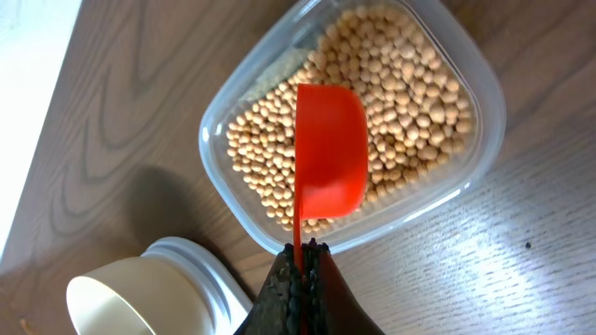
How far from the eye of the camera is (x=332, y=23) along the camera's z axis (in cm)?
15.3

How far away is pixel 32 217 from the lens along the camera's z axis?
21.71 inches

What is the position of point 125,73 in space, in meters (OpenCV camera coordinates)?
(-0.178, -0.096, 0.314)

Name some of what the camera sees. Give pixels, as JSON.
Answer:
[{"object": "clear tub", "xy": [212, 163]}, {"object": "red scoop", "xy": [331, 148]}]

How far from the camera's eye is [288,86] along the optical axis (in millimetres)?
190

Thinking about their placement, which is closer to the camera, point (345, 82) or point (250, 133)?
point (345, 82)

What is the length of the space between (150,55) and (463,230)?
30.9cm

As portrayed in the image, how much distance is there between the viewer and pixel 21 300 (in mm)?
750

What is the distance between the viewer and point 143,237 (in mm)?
396

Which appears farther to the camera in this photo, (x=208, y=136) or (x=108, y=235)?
(x=108, y=235)

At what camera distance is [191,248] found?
32.8 cm

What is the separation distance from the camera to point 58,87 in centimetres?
37.8

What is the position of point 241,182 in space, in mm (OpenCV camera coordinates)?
(-36, 11, 206)

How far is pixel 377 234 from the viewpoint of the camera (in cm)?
16.5

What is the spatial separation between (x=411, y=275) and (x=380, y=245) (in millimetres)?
33

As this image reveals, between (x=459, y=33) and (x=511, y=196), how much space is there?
12.3 centimetres

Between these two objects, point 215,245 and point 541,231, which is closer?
point 541,231

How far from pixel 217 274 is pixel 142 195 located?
141mm
